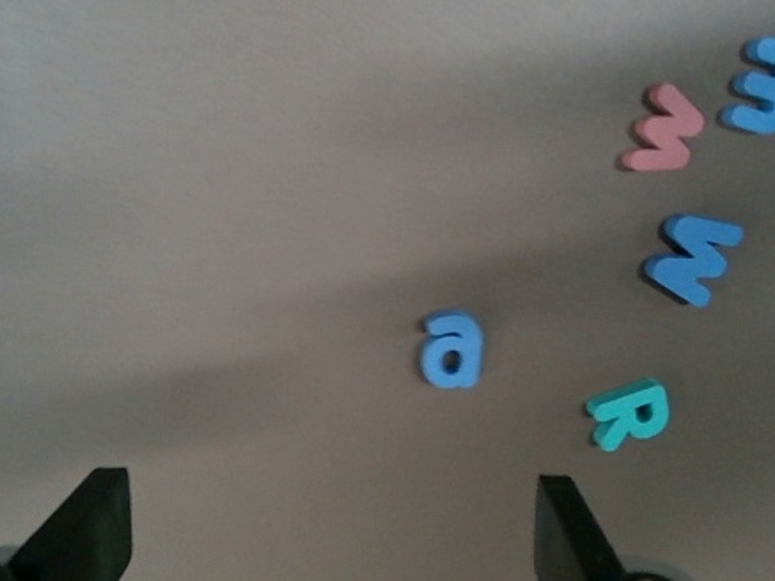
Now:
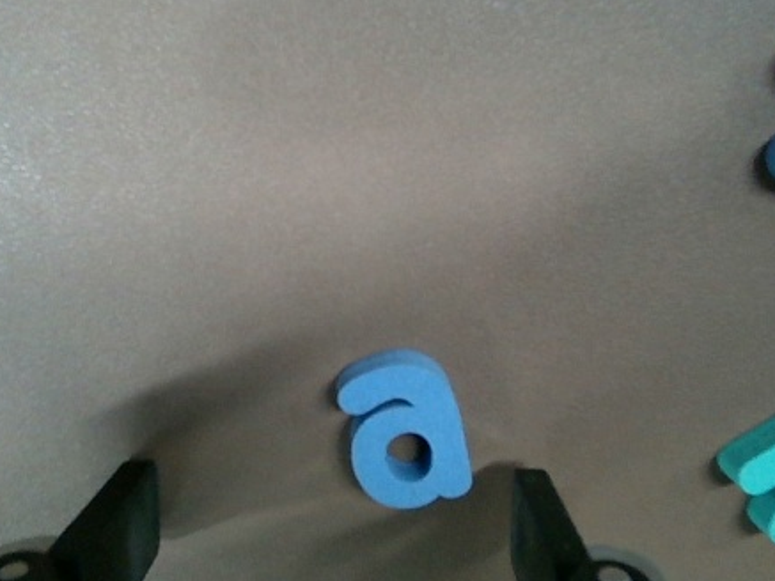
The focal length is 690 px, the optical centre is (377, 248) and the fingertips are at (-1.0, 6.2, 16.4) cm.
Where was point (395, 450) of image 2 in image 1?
[446, 357]
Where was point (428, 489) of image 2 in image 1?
[454, 380]
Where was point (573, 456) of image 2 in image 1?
[522, 383]
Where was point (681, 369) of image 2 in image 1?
[581, 353]
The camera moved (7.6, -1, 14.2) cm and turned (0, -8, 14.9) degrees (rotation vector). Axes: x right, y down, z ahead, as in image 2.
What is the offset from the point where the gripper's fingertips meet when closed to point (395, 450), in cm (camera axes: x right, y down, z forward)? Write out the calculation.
Match in image 1: (446, 357)
Lens distortion: small
Corrected for the turn = (446, 357) rotated by (0, 8, -14.9) degrees = (571, 325)
Parallax in x = 571 - 395 = 176 px
Pixels from centre = 571 - 377 = 194 px
Depth = (focal length * move right - pixels from centre * move ahead) / parallax = (690 * 7.6 - 194 * 14.2) / 176 = (5244 - 2754.8) / 176 = 2489.2 / 176 = 14.1 cm
Right of the camera = (x - centre x) * depth / focal length = (395 - 377) * 14.1 / 690 = 0.4 cm
Down from the camera = (y - centre y) * depth / focal length = (450 - 248) * 14.1 / 690 = 4.1 cm
Offset = (right, down, depth) - fingertips = (0.4, 4.1, 14.1) - (-1.0, 6.2, 16.4) = (1.4, -2.1, -2.3) cm
If I closed now, would that point be between the fingertips? no
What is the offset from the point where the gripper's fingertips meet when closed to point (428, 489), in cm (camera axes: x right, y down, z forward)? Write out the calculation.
Match in image 1: (454, 380)
Lens distortion: small
Corrected for the turn = (454, 380) rotated by (0, 8, -14.9) degrees = (585, 346)
Parallax in x = 585 - 428 = 157 px
Pixels from centre = 585 - 377 = 208 px
Depth = (focal length * move right - pixels from centre * move ahead) / parallax = (690 * 7.6 - 208 * 14.2) / 157 = (5244 - 2953.6) / 157 = 2290.4 / 157 = 14.6 cm
Right of the camera = (x - centre x) * depth / focal length = (428 - 377) * 14.6 / 690 = 1.1 cm
Down from the camera = (y - centre y) * depth / focal length = (489 - 248) * 14.6 / 690 = 5.1 cm
Offset = (right, down, depth) - fingertips = (1.1, 5.1, 14.6) - (-1.0, 6.2, 16.4) = (2.1, -1.1, -1.8) cm
If I closed now, would that point be between the fingertips? maybe
